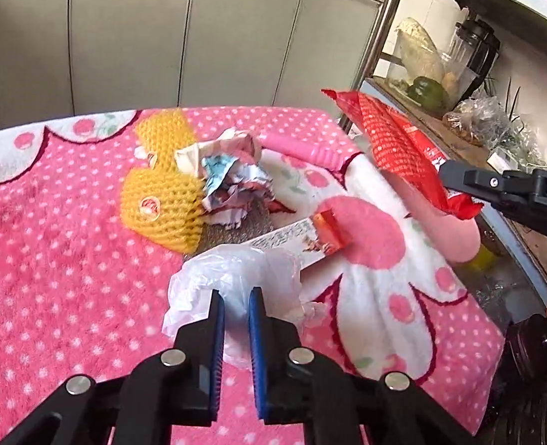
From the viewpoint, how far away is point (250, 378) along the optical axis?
0.630 ft

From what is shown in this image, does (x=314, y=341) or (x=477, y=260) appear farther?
(x=477, y=260)

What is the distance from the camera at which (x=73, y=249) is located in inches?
8.63

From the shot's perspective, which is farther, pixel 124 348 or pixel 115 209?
pixel 115 209

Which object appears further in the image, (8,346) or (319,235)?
(319,235)

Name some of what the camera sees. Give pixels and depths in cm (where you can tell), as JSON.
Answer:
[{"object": "small red-and-white packet", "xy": [305, 237], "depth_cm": 26.5}, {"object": "red snack wrapper", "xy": [400, 152], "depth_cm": 17.0}, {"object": "pink dotted blanket", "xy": [40, 282], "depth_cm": 18.7}, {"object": "pink stick", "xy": [305, 149], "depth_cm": 38.1}, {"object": "yellow foam net", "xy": [165, 187]}, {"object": "crumpled clear plastic bag", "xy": [200, 287]}]

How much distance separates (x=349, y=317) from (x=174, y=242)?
15.7 centimetres

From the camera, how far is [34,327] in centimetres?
16.3

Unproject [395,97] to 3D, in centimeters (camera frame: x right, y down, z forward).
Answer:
(29.2, -28.8, 64.3)

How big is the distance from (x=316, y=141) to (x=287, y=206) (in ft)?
0.503

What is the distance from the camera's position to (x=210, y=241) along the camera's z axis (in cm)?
25.8

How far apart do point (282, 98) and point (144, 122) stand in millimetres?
1039

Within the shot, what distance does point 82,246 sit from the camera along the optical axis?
22.3 cm

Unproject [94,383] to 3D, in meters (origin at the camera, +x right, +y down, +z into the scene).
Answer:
(-0.044, 0.042, 0.061)

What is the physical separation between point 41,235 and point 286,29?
1.090 meters

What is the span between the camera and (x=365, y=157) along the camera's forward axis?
1.352ft

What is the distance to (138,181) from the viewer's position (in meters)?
0.233

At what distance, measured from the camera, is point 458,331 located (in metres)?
0.261
